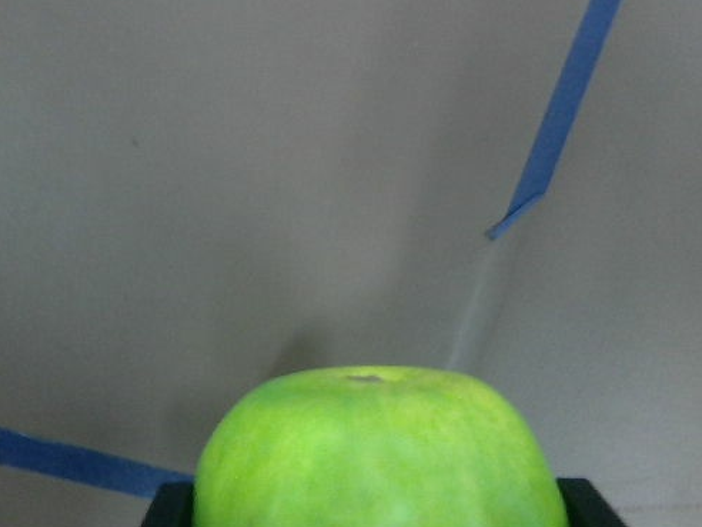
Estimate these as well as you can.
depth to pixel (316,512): 13.0cm
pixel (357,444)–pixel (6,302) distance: 10.3cm
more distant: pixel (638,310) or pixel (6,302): pixel (638,310)
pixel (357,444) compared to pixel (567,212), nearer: pixel (357,444)
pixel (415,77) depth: 19.3cm
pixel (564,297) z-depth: 21.4cm
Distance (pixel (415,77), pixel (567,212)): 6.4cm
